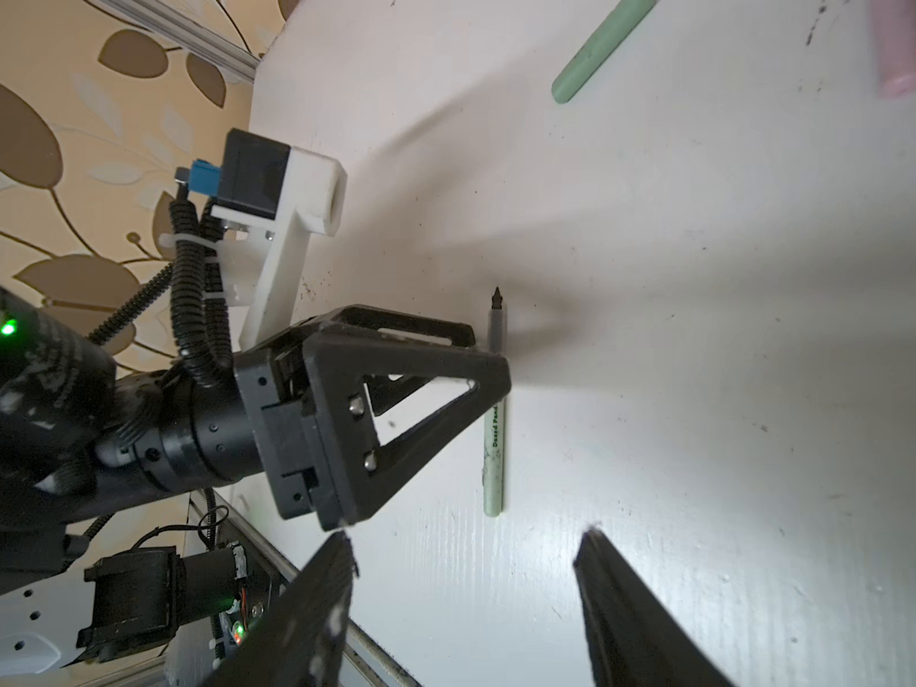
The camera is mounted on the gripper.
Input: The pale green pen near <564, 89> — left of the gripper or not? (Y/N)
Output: N
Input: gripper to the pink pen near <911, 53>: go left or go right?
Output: The answer is right.
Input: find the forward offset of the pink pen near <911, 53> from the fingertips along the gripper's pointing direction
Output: About 8.8 cm, forward only.
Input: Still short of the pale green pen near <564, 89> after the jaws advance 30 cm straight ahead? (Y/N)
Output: N
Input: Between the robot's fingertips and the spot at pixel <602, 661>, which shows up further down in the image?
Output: In the image, the spot at pixel <602, 661> appears further down.
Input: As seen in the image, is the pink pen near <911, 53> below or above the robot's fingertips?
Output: The pink pen near <911, 53> appears above the robot's fingertips in the image.
